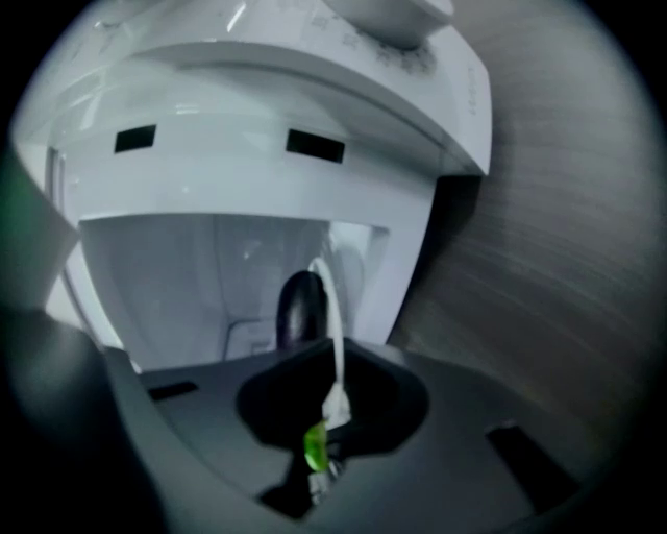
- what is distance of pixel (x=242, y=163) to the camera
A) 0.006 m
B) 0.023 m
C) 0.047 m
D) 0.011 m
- C) 0.047 m
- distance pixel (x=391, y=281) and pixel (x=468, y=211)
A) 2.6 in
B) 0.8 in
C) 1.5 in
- A) 2.6 in
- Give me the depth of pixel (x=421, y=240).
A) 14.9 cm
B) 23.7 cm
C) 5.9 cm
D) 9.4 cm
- D) 9.4 cm
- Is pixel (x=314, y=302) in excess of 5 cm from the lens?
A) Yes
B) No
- A) Yes
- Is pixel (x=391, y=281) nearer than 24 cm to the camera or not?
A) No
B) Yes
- B) Yes
